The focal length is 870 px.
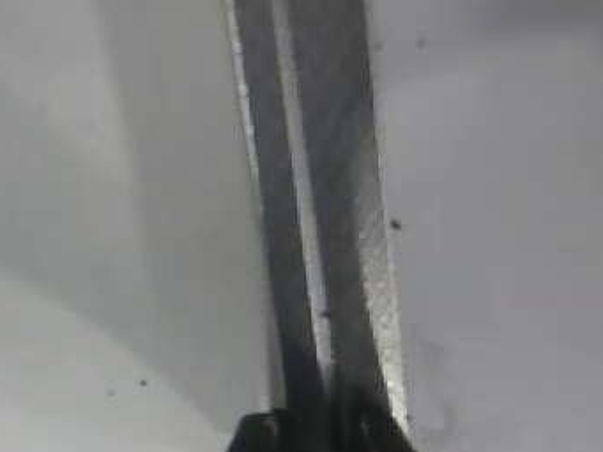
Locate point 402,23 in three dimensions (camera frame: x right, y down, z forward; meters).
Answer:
(0.015, -0.029, 0.128)

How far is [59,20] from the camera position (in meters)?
0.13

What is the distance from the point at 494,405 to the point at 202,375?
0.166 ft

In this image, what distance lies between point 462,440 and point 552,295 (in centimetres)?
3.0

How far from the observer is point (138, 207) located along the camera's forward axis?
0.446ft

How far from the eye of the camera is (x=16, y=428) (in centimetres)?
14.7

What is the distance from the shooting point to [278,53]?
0.12m

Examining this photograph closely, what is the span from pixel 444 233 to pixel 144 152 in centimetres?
4.9

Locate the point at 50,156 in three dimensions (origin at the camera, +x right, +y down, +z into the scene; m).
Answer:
(-0.038, -0.011, 0.133)

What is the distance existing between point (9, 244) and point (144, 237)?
0.069ft

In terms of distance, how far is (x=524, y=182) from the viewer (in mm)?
140

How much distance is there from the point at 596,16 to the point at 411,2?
0.03m

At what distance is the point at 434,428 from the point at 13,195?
80 millimetres

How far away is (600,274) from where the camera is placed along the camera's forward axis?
0.14 m

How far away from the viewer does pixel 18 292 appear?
0.14 m

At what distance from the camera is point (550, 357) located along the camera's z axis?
0.15m

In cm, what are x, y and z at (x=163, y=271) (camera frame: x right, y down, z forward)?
(-2.2, 0.7, 13.9)

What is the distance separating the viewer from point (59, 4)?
4.95 inches
